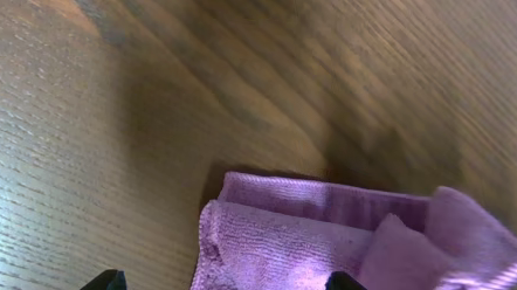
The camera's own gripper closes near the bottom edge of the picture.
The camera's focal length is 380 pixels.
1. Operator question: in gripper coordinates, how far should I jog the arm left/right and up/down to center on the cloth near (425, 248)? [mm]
You'd move 104 millimeters right and 55 millimeters down.
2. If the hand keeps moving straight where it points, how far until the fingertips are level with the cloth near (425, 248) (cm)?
About 8.1 centimeters along the axis.
